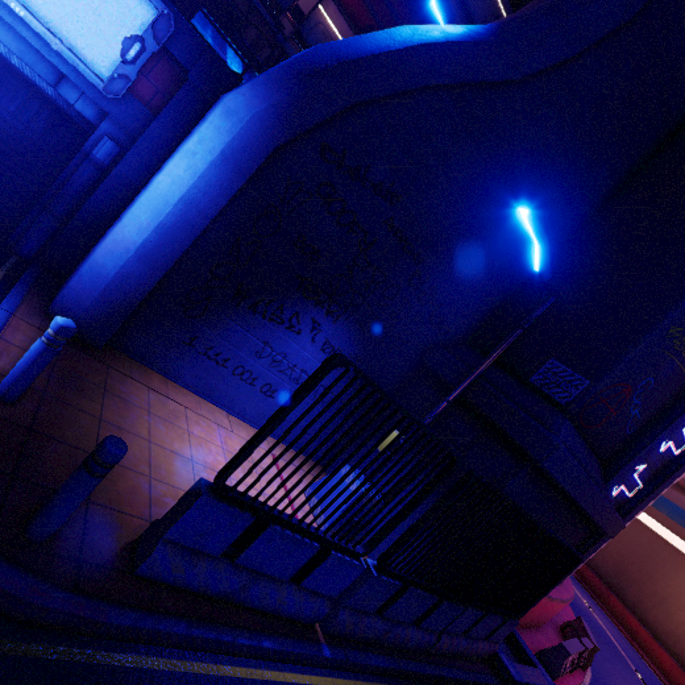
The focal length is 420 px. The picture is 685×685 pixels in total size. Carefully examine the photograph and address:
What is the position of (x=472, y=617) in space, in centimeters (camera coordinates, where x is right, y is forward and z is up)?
(219, 697, -465)

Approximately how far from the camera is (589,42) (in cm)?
747

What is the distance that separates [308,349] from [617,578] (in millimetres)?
42209

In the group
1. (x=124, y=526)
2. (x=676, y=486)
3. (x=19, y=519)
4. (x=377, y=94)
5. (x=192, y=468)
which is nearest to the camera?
(x=19, y=519)

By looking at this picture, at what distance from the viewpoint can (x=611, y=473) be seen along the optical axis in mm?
8834

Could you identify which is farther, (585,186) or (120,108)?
(585,186)

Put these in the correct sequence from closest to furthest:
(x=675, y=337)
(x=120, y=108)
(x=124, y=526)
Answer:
(x=124, y=526), (x=120, y=108), (x=675, y=337)

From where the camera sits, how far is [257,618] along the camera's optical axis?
455cm

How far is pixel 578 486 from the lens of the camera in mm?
7430

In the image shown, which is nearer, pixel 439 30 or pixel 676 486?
pixel 439 30

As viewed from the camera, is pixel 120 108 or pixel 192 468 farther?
pixel 120 108

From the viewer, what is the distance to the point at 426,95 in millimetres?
7125

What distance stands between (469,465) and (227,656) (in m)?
5.07

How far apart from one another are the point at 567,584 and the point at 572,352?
13752 millimetres

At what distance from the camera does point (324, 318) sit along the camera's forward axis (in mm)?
8239

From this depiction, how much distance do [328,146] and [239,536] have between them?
583 cm

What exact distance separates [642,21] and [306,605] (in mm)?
11240

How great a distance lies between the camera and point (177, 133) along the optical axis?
24.2 feet

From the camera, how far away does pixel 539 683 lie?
8694 mm

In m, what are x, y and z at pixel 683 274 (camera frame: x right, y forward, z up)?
(6.06, 7.65, 1.19)

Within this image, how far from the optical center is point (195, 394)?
7.90m

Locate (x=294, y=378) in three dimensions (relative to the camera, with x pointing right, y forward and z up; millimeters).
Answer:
(-992, 8597, -756)

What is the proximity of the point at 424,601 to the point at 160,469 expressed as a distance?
4157 millimetres
